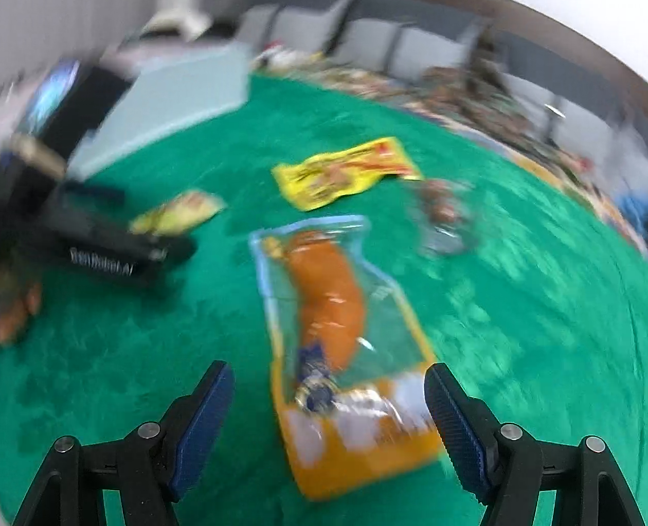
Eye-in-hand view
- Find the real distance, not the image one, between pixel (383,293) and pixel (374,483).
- 12.0 centimetres.
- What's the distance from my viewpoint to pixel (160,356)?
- 15.4 centimetres.
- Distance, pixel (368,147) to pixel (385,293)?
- 20.4 centimetres.
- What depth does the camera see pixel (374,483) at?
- 12.3 centimetres.
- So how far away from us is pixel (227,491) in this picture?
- 11.2 centimetres.
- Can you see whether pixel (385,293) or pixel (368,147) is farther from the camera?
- Pixel (368,147).
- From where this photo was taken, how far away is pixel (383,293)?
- 20.8 centimetres.
